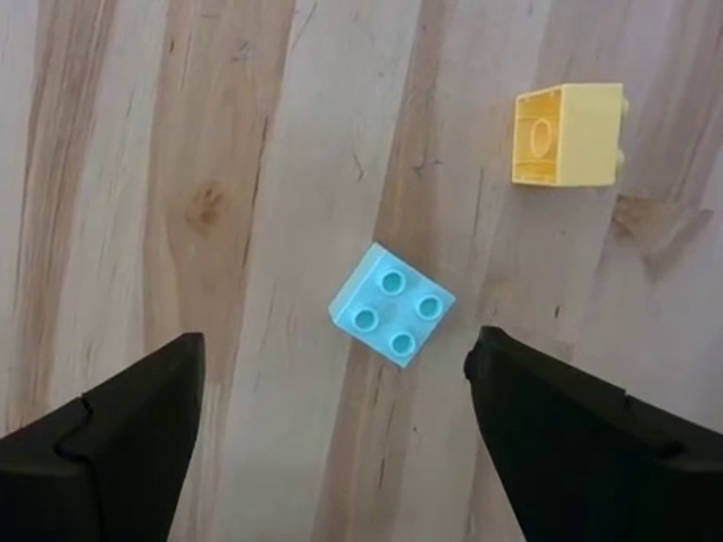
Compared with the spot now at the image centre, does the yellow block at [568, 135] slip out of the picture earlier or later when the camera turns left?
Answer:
earlier
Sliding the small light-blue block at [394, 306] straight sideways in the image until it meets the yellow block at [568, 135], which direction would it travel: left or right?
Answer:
right
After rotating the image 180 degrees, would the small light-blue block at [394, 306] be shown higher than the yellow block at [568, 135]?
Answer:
yes
